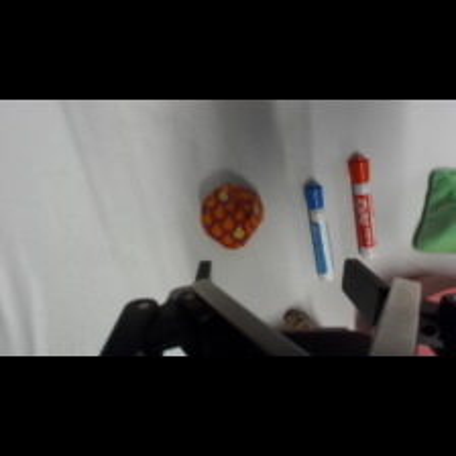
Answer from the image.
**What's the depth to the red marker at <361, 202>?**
27.8 centimetres.

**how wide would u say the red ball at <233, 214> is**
6.0 centimetres.

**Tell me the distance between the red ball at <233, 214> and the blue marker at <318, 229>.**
11.0 centimetres.

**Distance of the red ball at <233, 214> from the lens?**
24.6 centimetres.

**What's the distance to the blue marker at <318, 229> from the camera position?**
28.8 centimetres.

